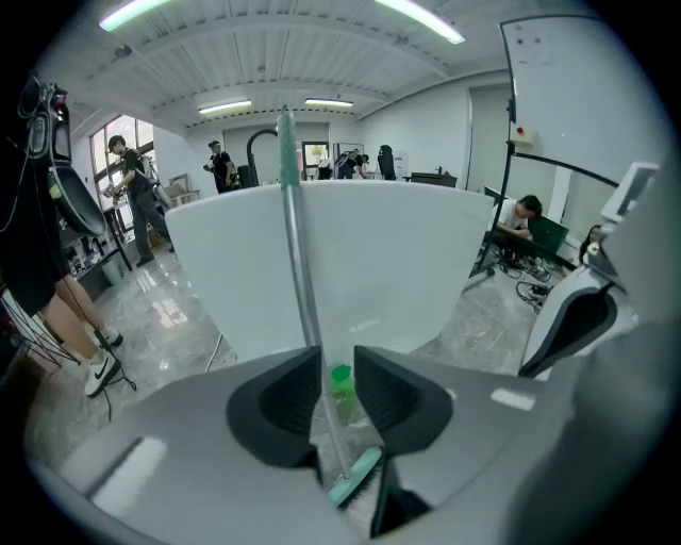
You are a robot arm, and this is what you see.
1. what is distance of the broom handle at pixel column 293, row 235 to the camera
15.3 cm
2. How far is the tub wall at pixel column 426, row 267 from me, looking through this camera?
30.9 cm
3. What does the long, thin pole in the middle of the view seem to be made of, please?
It seems to be metal.
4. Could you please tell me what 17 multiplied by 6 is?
102.
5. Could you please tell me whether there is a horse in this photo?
No, there isn't.
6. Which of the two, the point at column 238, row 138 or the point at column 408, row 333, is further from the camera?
the point at column 238, row 138
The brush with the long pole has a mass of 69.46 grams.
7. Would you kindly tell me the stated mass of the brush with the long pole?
69.46 grams.
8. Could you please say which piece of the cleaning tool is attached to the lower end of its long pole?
A teal brush head.
